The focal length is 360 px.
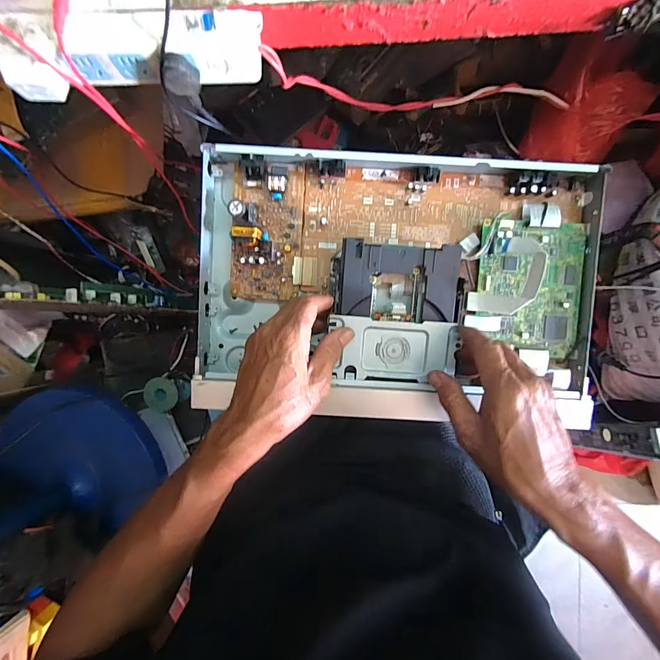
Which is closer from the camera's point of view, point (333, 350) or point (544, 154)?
point (333, 350)

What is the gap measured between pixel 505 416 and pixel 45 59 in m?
0.48

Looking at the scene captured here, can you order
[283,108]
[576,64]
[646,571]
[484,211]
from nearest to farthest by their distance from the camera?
[646,571], [484,211], [576,64], [283,108]

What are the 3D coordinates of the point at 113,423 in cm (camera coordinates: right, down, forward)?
(-32.9, 14.3, 54.7)

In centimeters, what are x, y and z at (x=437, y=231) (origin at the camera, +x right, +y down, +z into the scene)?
(11.8, -10.8, 39.6)

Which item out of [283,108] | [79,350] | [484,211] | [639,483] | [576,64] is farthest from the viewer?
[639,483]

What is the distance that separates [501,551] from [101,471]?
557 mm

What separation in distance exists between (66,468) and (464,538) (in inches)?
22.77

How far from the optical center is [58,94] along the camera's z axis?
0.32m

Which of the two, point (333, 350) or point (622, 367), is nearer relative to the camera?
point (333, 350)

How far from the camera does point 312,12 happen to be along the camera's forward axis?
0.31 metres

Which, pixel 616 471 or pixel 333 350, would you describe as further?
pixel 616 471

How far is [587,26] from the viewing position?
33.1cm

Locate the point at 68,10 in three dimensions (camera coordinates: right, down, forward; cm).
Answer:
(-21.5, -26.3, 29.5)

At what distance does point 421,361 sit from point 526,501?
5.89 inches

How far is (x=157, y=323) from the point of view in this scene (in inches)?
29.17

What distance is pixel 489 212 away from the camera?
395 mm

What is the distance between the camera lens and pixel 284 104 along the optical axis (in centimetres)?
63.0

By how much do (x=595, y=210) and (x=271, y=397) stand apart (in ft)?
1.25

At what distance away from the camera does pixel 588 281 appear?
382 mm

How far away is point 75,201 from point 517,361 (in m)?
0.69

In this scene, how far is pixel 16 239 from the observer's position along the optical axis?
55.4 centimetres

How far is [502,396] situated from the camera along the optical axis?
11.28 inches
